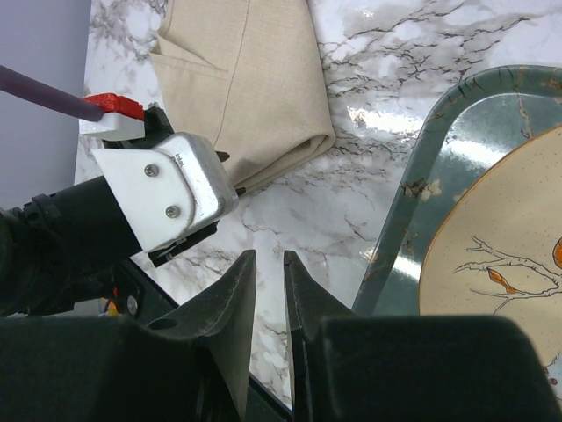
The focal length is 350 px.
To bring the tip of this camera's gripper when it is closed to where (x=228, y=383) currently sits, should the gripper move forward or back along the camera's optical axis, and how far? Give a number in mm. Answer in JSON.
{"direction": "back", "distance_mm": 76}

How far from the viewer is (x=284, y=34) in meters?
0.315

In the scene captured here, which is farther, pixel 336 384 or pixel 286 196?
pixel 286 196

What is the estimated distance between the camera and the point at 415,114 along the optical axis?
0.808 feet

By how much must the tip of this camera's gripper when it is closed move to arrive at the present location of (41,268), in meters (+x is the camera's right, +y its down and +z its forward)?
(-0.114, 0.008, 0.020)

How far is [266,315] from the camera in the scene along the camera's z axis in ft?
1.151

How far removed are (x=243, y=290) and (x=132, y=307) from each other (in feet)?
1.643

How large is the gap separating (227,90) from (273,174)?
0.400 ft

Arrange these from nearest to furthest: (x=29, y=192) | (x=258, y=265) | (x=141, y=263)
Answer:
1. (x=258, y=265)
2. (x=141, y=263)
3. (x=29, y=192)

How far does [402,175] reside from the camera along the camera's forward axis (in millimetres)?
254

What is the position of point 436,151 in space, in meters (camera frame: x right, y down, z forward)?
(0.104, -0.041, 0.232)

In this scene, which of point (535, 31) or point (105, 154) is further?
point (535, 31)

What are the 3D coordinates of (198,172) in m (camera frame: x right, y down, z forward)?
(-0.036, -0.017, 0.146)

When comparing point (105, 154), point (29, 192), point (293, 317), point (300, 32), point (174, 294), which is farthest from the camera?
point (29, 192)

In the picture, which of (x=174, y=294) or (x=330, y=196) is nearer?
(x=330, y=196)

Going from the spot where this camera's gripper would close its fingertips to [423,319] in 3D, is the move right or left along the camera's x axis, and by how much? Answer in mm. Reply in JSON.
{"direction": "right", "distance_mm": 20}

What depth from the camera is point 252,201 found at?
0.360 metres

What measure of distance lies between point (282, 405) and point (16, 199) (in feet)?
2.221

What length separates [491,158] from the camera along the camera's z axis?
8.35 inches

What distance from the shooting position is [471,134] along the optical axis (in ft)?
0.720

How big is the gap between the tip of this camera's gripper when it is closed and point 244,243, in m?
0.223

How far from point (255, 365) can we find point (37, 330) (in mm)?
361

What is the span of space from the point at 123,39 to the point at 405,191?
0.524 metres

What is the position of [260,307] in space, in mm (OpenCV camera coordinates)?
(-24, 97, 356)

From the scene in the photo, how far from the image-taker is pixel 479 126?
0.216 metres

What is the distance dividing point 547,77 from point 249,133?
24.7 cm

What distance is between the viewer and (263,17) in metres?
0.331
